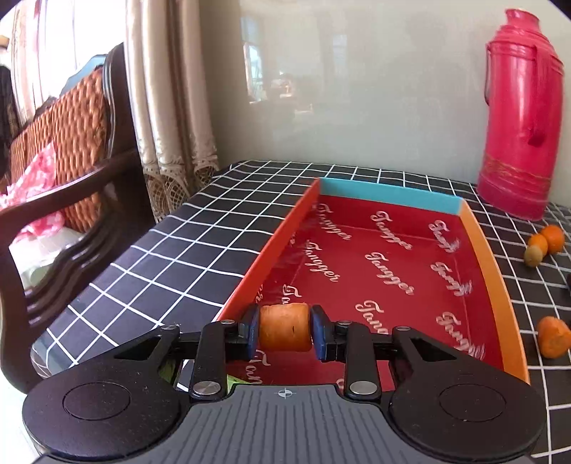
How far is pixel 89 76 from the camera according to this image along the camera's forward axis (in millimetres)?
478

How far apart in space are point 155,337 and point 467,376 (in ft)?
0.34

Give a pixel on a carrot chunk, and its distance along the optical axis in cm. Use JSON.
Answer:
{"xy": [284, 327], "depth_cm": 12.4}

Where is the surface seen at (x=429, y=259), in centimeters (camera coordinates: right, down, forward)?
(14.7, 1.3, 24.3)

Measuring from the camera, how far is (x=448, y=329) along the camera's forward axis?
172mm

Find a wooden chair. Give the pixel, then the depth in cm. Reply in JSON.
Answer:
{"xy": [64, 171], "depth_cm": 61.5}

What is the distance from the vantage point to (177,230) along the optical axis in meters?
0.33

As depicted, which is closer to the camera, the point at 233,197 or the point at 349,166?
the point at 233,197

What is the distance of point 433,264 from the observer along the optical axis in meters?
0.24

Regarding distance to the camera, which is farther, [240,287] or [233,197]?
[233,197]

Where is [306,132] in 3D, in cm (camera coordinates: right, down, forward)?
(4.6, -23.7, 51.8)

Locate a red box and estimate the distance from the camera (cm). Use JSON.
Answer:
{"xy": [392, 257], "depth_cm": 25.0}

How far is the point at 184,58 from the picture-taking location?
1.361 ft

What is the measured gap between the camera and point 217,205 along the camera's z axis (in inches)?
14.95

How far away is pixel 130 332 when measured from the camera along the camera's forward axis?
19.0 centimetres

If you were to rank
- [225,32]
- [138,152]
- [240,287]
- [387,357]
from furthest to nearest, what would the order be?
[138,152], [225,32], [240,287], [387,357]

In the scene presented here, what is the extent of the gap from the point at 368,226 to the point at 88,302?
316 millimetres

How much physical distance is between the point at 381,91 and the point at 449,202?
30.8 cm

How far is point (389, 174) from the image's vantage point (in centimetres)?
45.0

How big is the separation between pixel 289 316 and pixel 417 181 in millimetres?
403
